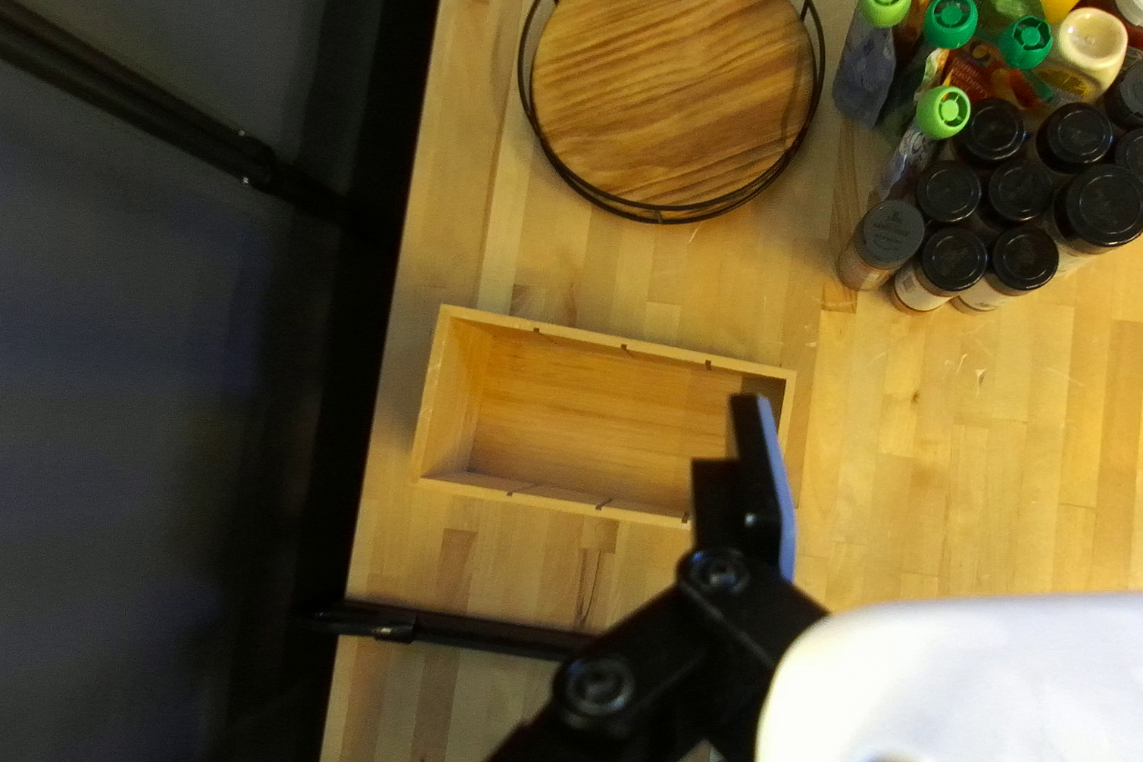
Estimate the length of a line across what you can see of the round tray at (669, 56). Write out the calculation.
True size ≈ 24.7 cm
Edges: (518, 83), (822, 83)
Apparent size = 822 - 518 = 304 px
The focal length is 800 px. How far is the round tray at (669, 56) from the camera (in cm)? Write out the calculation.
Depth = focal length × true size / apparent size = 800 × 24.7 / 304 = 65.0 cm
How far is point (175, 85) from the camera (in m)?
0.629
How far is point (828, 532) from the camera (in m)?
0.624
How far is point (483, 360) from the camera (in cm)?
62.8
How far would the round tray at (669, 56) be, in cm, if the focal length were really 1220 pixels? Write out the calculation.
Depth = focal length × true size / apparent size = 1220 × 24.7 / 304 = 99.1 cm
